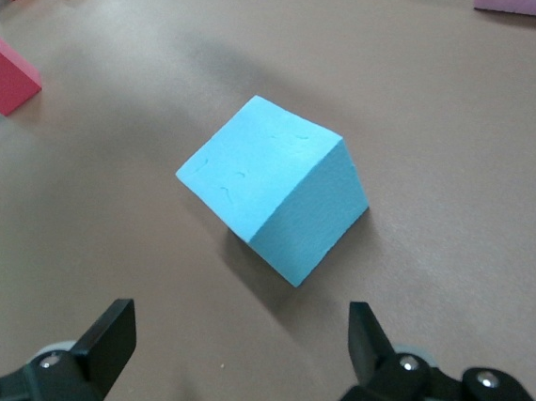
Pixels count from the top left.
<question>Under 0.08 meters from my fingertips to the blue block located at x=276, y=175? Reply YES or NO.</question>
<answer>YES</answer>
